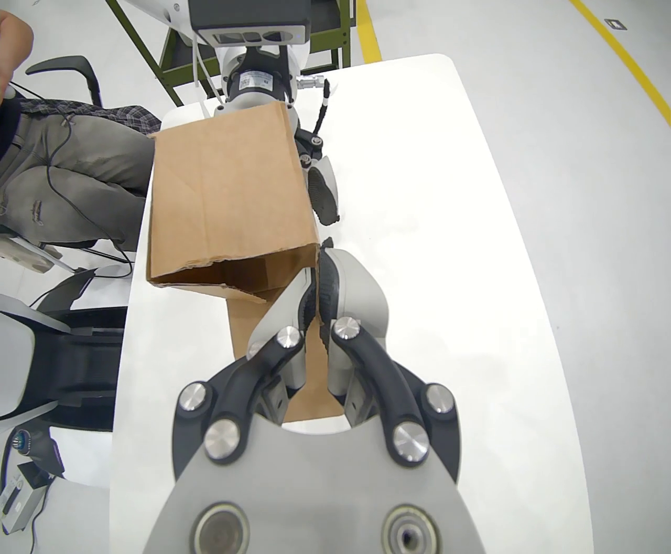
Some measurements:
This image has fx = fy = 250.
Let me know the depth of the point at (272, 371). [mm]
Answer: The point at (272, 371) appears at a camera distance of 75 mm.
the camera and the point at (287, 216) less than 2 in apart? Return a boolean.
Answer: false
